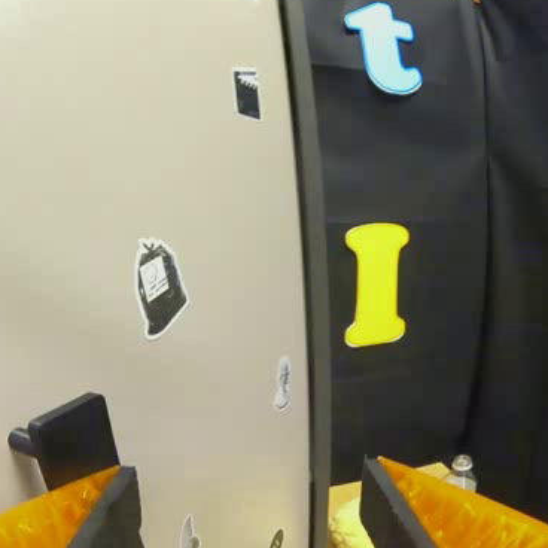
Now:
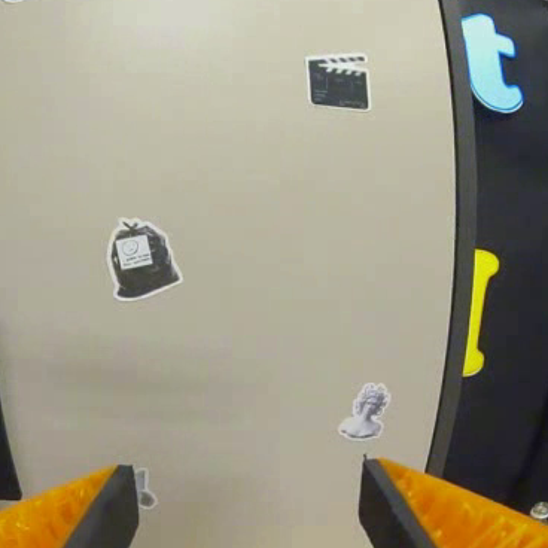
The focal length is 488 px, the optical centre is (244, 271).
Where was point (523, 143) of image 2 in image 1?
[424, 120]
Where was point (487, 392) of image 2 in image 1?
[411, 356]
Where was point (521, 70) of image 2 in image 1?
[420, 52]
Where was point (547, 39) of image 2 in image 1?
[447, 19]
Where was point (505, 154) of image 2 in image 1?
[406, 132]
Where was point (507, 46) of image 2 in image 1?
[405, 31]
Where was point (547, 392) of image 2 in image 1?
[476, 353]
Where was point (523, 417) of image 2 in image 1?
[455, 378]
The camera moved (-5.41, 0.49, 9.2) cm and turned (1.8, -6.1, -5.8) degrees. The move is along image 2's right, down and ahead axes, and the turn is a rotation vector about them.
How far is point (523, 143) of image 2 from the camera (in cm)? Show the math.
Same point in image 1: (424, 120)
Lens distortion: too large to triangulate
Depth ≈ 104.5 cm
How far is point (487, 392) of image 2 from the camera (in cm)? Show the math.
Same point in image 1: (411, 356)
Lens distortion: too large to triangulate
Depth ≈ 111.2 cm
